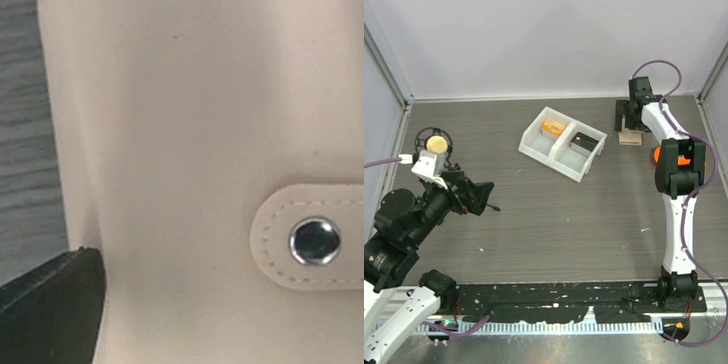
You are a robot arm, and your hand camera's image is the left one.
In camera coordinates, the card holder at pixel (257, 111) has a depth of 143 mm.
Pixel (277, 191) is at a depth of 145 mm.
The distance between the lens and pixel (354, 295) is 150 mm.
